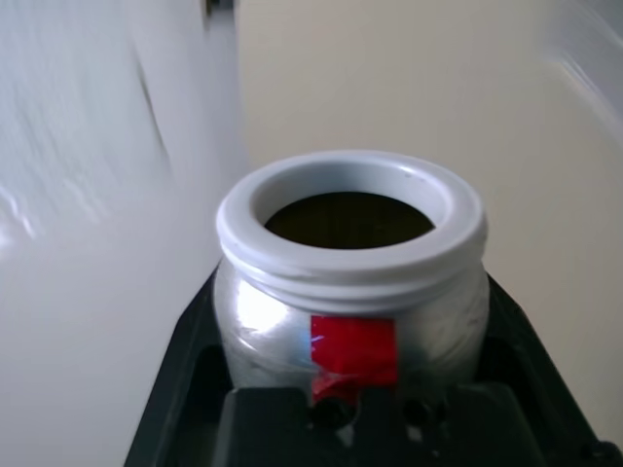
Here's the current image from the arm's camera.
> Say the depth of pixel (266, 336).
7.2 centimeters
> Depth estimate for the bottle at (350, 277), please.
6.4 centimeters
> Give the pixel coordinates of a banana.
not in this picture
